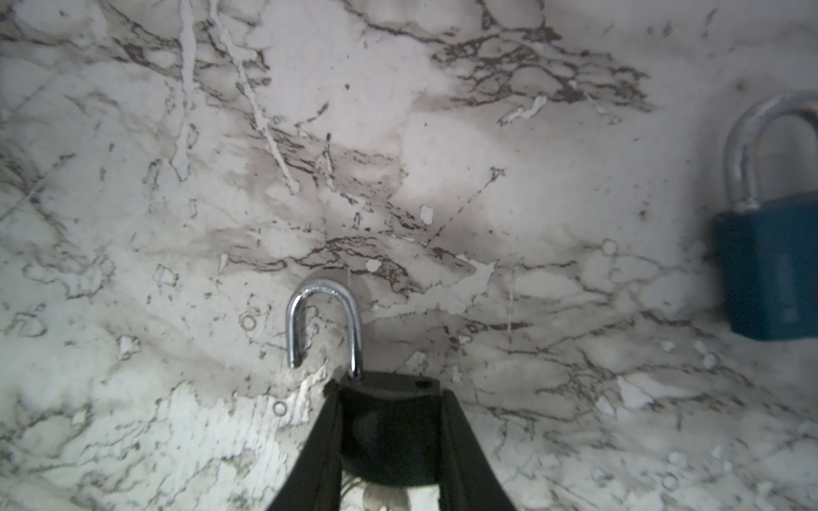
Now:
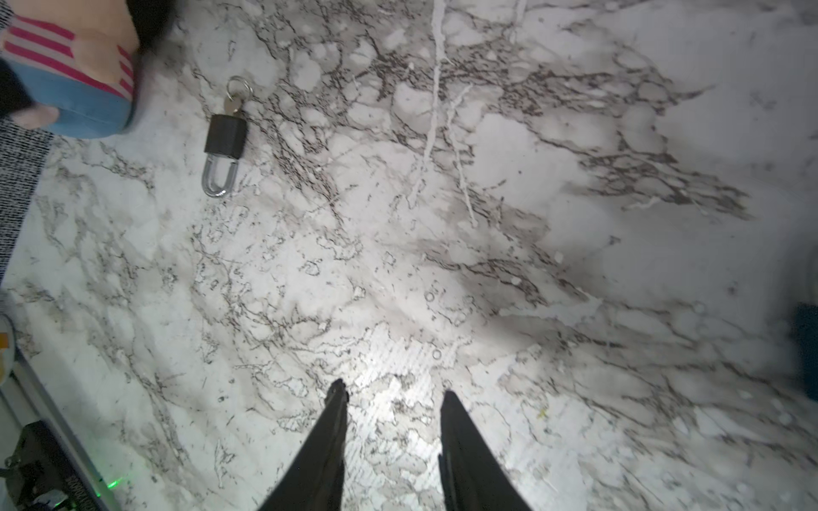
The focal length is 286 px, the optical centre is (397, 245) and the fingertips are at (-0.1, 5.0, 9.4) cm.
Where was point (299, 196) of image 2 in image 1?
out of view
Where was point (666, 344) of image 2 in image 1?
[577, 307]
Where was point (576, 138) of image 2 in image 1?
[421, 16]
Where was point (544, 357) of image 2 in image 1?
[432, 367]
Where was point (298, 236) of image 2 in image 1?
out of view
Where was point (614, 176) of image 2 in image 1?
[482, 72]
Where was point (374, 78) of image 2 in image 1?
out of view
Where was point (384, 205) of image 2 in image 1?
[134, 184]
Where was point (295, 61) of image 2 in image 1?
out of view
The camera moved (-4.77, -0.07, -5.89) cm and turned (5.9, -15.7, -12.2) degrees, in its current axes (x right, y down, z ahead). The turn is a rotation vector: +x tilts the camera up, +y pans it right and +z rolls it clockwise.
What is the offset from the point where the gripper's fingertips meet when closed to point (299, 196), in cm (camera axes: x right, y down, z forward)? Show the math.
Match in image 1: out of view, so can't triangulate
Depth by eye ≈ 20.2 cm
Right of the camera ≈ -6.9 cm
Down from the camera ≈ -3.2 cm
Offset = (right, down, depth) − fingertips = (-6.9, -3.2, 20.2) − (-0.1, 5.0, 9.4) = (-6.8, -8.2, 10.8) cm
If I closed now, would that point be between the fingertips? no
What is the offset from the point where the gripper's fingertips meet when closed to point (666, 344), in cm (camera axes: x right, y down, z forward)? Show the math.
Match in image 1: (577, 307)
Lens distortion: small
With the camera's turn undone = (577, 307) rotated by (-5.9, 15.7, 12.2) degrees = (696, 418)
Shift in y = 418 − 344 = 74 px
Pixels from centre = 418 − 245 = 173 px
Depth = (focal length × move down − pixels from centre × move ahead) / shift = (286 × (-0.07) − 173 × (-5.89)) / 74 = (-20.02 − (-1018.97)) / 74 = 998.95 / 74 = 13.5 cm
Right of the camera ≈ 12.7 cm
Down from the camera ≈ 4.4 cm
Offset = (right, down, depth) − fingertips = (12.7, 4.4, 13.5) − (-0.1, 5.0, 9.4) = (12.8, -0.6, 4.1) cm
If I closed now, would that point be between the fingertips? no
